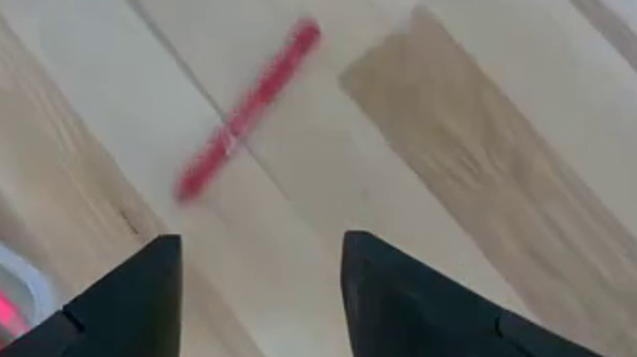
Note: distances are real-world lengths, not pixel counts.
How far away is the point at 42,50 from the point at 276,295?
0.137m

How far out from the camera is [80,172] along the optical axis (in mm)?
232

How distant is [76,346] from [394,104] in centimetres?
19.7

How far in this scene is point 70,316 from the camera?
0.069 metres

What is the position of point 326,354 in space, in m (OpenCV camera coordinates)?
(0.002, 0.065, 0.234)

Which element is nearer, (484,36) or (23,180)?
(23,180)

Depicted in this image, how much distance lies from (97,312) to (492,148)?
200mm

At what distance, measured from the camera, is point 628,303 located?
246mm

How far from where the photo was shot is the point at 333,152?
241mm

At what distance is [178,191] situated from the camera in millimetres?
235

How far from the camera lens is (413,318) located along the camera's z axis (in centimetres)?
8.0

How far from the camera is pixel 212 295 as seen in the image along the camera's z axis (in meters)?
0.232

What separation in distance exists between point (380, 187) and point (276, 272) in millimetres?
51

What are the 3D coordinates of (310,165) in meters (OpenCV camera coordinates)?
(-0.004, -0.005, 0.240)

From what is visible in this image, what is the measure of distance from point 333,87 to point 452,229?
0.070 m

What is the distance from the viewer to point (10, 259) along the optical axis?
0.219 meters

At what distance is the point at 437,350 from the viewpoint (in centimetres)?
7.5

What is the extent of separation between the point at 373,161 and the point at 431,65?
0.044 m

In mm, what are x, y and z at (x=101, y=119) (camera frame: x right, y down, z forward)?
(-87, -23, 234)

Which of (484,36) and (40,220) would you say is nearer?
(40,220)
